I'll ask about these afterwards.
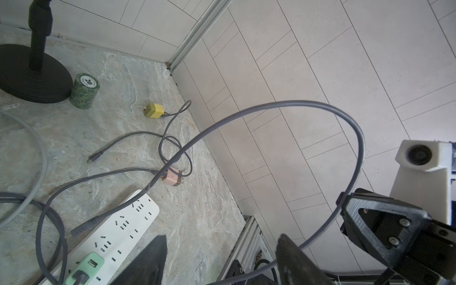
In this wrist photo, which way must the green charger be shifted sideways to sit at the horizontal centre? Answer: right
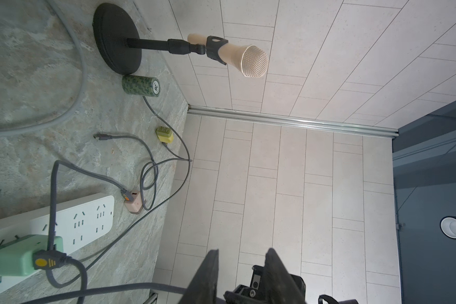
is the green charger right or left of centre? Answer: left
